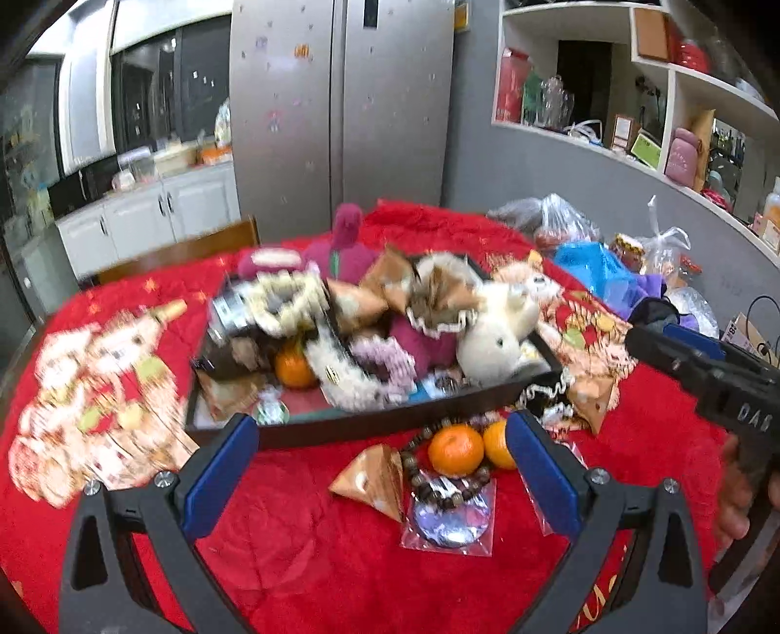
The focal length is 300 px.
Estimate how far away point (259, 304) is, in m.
0.216
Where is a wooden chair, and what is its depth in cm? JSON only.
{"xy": [185, 251], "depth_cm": 50.7}
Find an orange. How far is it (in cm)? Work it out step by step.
Pixel: (293, 369)
Edges: (284, 345), (300, 390)
Apparent size = √((300 − 284)² + (390 − 345)²) = 48 px
True size ≈ 3.9 cm
Distance = focal length × true size / apparent size = 300 × 3.9 / 48 = 24.4 cm
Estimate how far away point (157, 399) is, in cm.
22.2
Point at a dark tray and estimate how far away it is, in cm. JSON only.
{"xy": [341, 425], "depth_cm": 19.6}
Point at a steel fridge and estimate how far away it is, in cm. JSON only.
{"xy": [341, 112], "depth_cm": 92.9}
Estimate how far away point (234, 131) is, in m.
0.841
